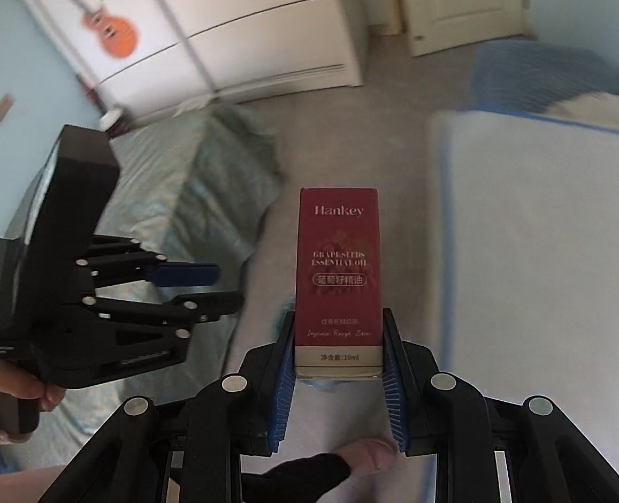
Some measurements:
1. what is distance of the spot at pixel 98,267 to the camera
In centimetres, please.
The spot at pixel 98,267 sits about 18.2 cm away.
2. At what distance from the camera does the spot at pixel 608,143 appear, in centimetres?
Its depth is about 20.1 cm.
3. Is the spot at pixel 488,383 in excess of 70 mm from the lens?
yes
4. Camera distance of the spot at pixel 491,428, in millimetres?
I'd say 62 mm.
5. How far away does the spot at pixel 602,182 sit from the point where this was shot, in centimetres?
It's 19.1 cm away.
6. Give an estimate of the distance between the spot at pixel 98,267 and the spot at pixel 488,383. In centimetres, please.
Roughly 25.3 cm.
